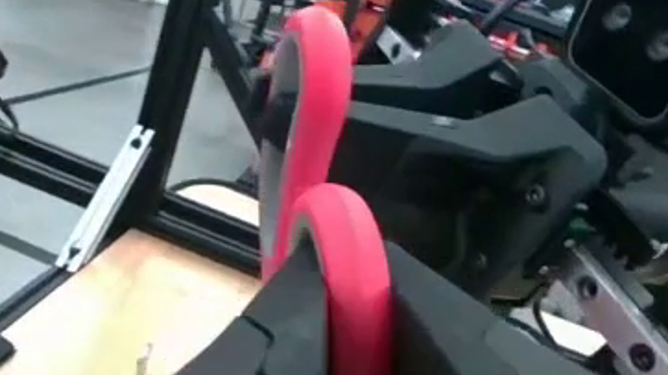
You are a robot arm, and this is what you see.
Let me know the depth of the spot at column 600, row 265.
0.16 metres
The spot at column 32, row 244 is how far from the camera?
1.97 metres
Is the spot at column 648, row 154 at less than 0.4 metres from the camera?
yep
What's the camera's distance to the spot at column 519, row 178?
0.16 metres
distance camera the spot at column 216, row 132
3.27 metres
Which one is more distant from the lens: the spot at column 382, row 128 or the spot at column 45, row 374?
the spot at column 45, row 374
